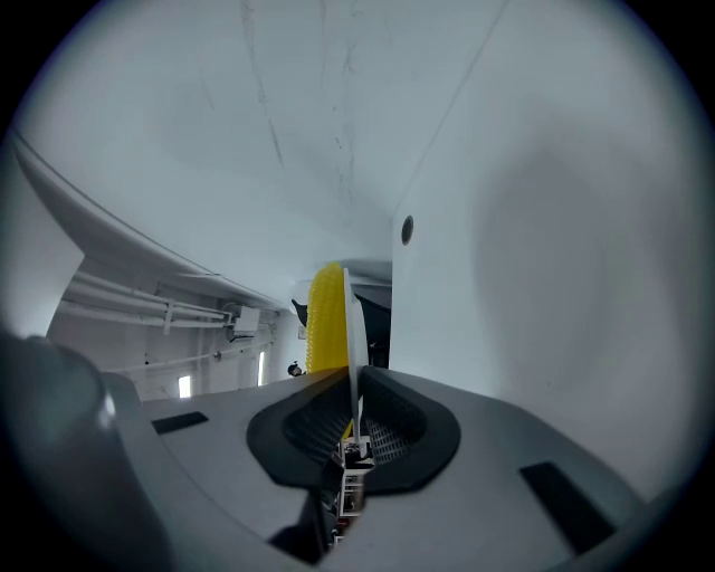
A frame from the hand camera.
Question: Camera distance of the surface at (291, 352)?
A) 16.3 ft B) 8.5 ft C) 31.4 ft
Answer: A

Question: What's the camera depth reading for the corn near (325, 317)?
Answer: 0.4 ft

Question: Say how much deeper the surface at (372, 239) sits than the surface at (311, 323).
A) 1.7 ft B) 1.1 ft
Answer: A

Question: If you measured straight from the corn near (325, 317) to the surface at (291, 352) with a ruler, what would you get?
A) 18.8 ft B) 29.9 ft
Answer: A

Question: The surface at (231, 383) is how far from the camera?
A) 43.1 ft B) 22.0 ft C) 84.5 ft D) 11.3 ft
Answer: D

Question: which of the surface at (320, 130) and the surface at (213, 330) does the camera see from farther away
A) the surface at (213, 330) B) the surface at (320, 130)
Answer: A

Question: How far away does the surface at (293, 330) sit from the point where this was shot?
A) 11.6 ft B) 17.2 ft C) 7.8 ft
Answer: B

Question: Estimate the distance that separates the surface at (320, 130) and the surface at (231, 383).
A) 30.5 ft B) 17.8 ft
Answer: B

